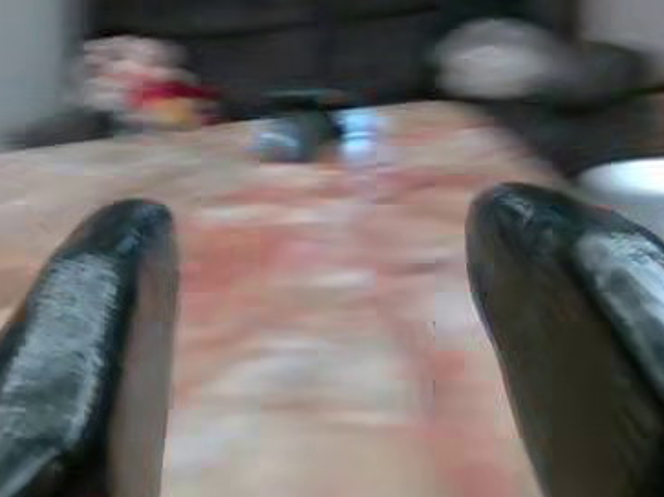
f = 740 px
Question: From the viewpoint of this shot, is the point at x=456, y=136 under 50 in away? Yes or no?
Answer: yes

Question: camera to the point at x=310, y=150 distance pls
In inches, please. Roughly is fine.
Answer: Roughly 32 in.

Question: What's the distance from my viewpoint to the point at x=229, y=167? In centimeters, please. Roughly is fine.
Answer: Looks like 81 cm.

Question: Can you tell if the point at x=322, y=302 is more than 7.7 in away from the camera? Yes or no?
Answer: yes

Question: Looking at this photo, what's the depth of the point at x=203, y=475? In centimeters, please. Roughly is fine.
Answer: 31 cm, roughly.

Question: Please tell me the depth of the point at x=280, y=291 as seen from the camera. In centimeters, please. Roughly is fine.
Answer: Approximately 48 cm.

